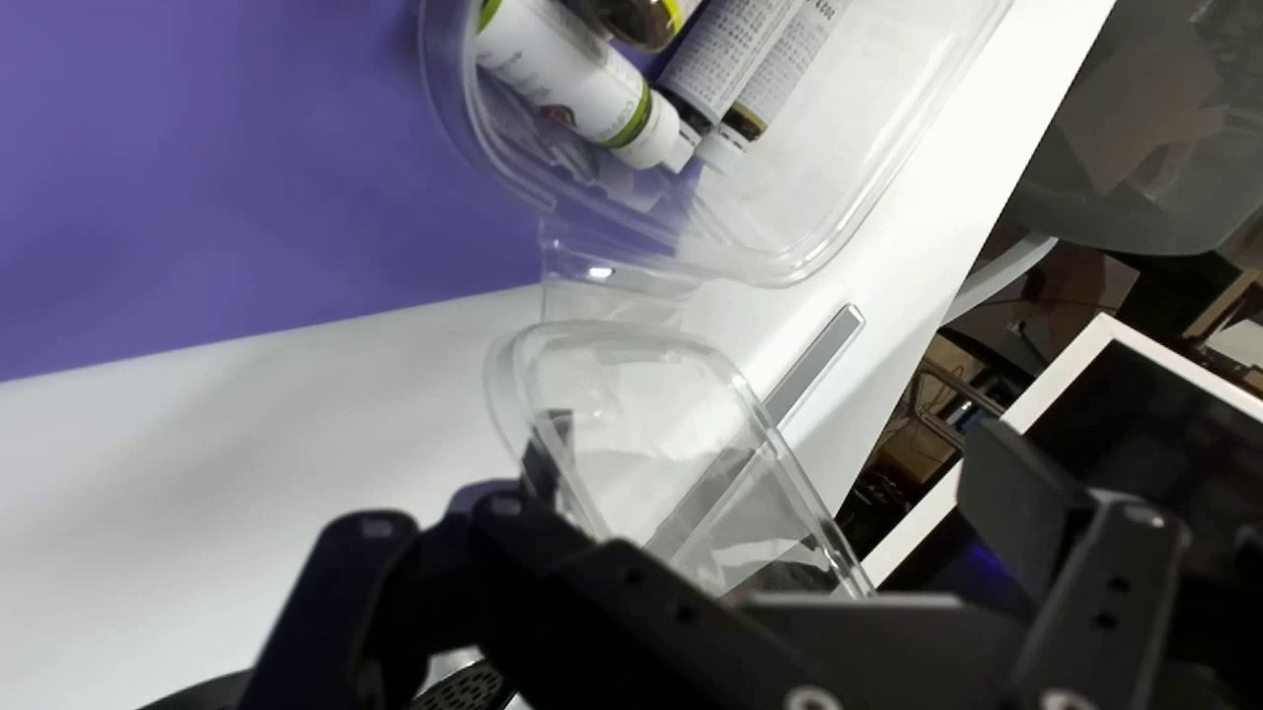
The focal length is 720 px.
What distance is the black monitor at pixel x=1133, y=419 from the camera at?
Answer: approximately 446 millimetres
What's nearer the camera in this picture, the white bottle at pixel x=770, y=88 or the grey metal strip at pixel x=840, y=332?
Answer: the white bottle
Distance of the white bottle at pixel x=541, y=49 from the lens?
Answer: approximately 178 millimetres
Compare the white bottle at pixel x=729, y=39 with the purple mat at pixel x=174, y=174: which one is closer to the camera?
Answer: the purple mat
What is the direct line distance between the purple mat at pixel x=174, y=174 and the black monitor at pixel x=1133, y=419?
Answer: approximately 505 millimetres
